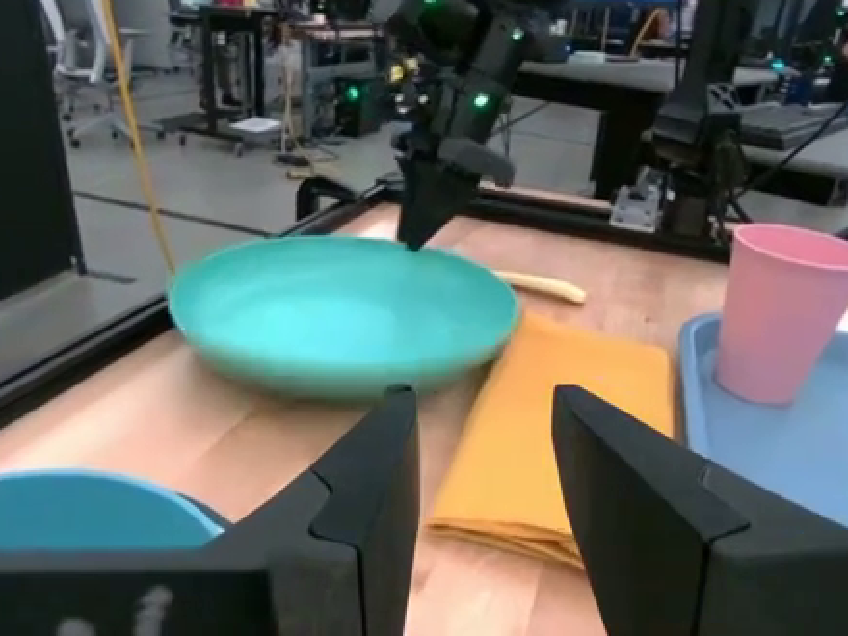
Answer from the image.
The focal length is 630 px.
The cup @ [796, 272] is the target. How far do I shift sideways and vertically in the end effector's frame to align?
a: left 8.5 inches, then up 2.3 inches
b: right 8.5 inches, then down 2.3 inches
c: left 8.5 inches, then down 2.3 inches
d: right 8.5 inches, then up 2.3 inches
b: right 8.5 inches, then down 2.3 inches

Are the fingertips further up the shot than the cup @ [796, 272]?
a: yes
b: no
b: no

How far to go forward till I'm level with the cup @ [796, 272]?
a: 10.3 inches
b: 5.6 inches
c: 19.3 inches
a: 10.3 inches

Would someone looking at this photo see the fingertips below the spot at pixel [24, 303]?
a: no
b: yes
b: yes

